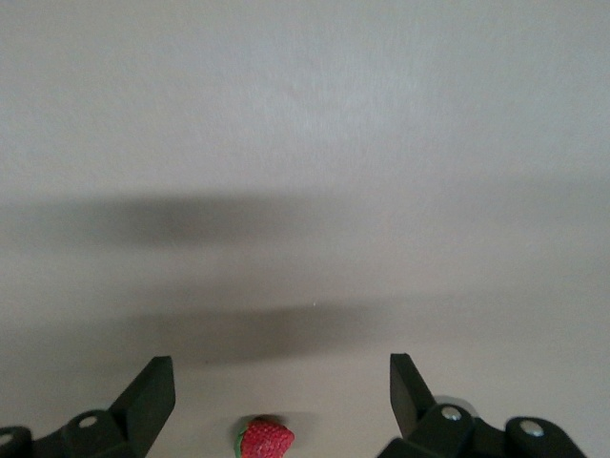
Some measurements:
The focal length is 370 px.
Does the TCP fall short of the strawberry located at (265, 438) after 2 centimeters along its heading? Yes
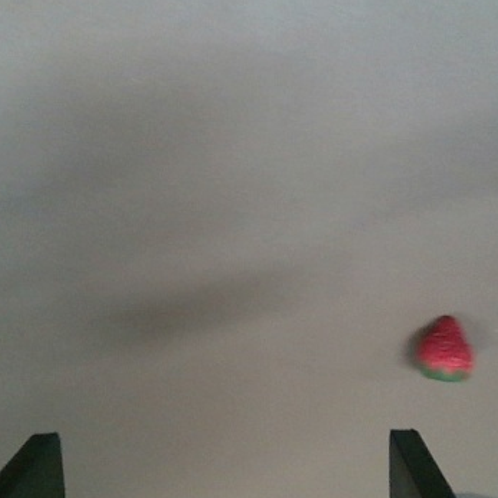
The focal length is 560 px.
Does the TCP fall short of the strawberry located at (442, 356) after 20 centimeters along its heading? No
